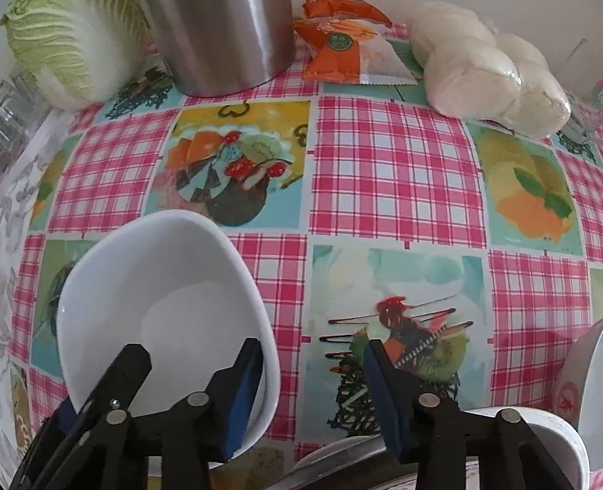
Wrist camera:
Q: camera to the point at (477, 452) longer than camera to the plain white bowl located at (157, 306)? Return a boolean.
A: False
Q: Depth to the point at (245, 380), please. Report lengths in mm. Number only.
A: 84
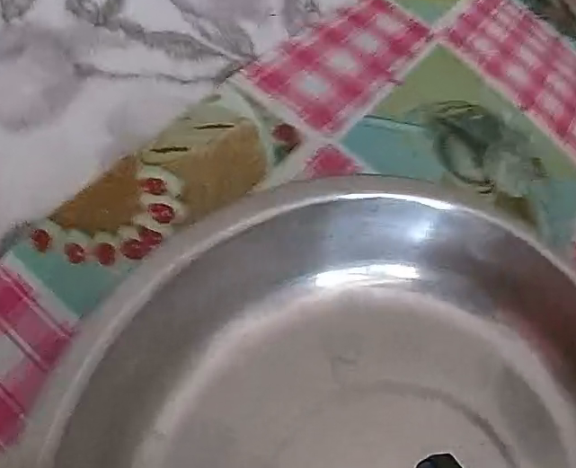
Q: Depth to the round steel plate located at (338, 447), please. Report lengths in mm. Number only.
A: 164
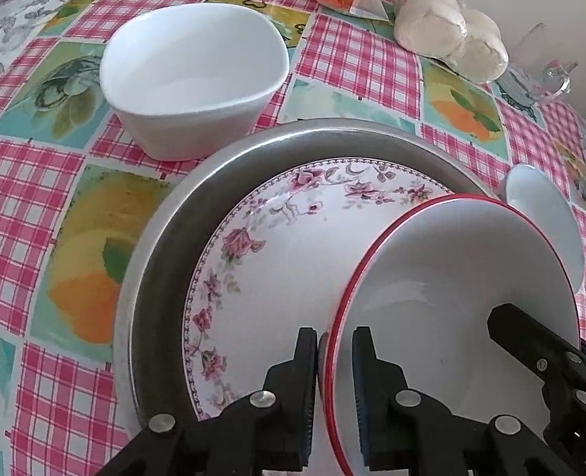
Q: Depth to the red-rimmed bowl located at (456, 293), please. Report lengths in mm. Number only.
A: 132
